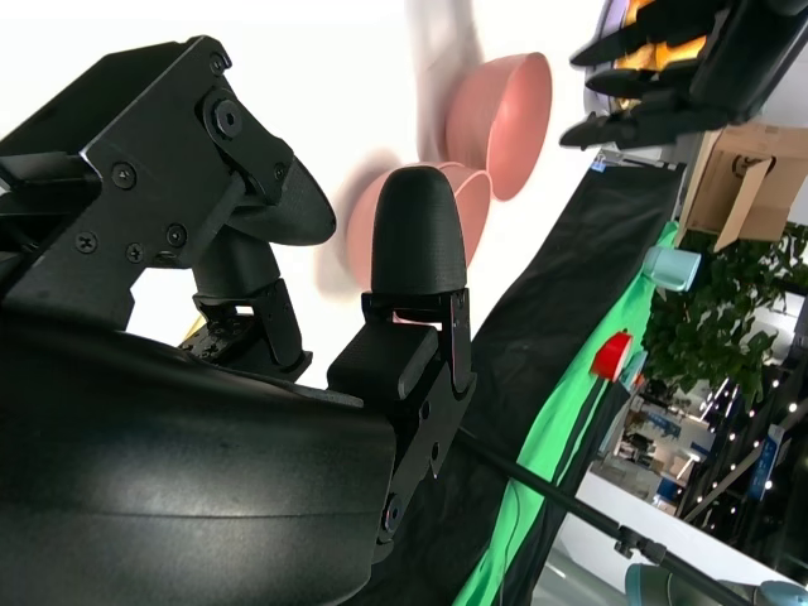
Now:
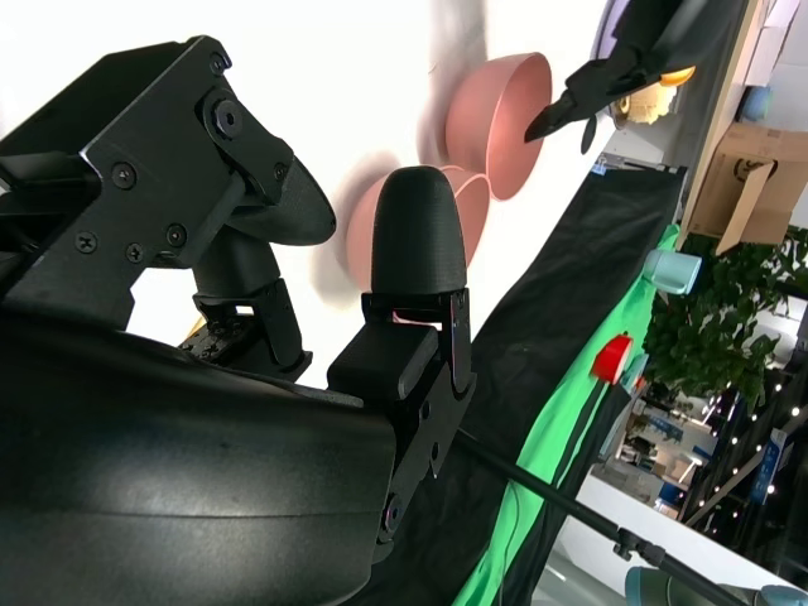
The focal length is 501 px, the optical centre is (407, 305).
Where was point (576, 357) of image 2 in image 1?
[576, 355]
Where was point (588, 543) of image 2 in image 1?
[589, 540]
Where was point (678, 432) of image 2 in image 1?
[676, 428]
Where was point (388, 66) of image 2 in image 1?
[387, 63]
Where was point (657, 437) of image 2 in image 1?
[655, 433]
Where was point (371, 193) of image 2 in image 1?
[371, 192]
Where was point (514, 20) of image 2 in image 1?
[513, 17]
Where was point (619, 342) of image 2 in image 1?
[618, 340]
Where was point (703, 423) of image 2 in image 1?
[701, 419]
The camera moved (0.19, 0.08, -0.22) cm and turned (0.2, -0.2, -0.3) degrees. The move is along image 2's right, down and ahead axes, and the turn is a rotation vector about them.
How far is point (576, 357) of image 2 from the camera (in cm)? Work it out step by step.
Match in image 1: (576, 355)
Lens distortion: small
With the camera's turn undone = (576, 355) rotated by (-0.2, 0.2, 0.3) degrees = (578, 358)
Shift in x = 578 - 576 = 2 px, too small to triangulate
Estimated depth ≈ 89.2 cm
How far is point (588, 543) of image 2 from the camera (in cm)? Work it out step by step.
Match in image 1: (589, 540)
Lens distortion: small
With the camera's turn undone = (589, 540) rotated by (-0.2, 0.2, 0.3) degrees = (590, 543)
Shift in x = 590 - 588 = 2 px, too small to triangulate
Estimated depth ≈ 158.3 cm
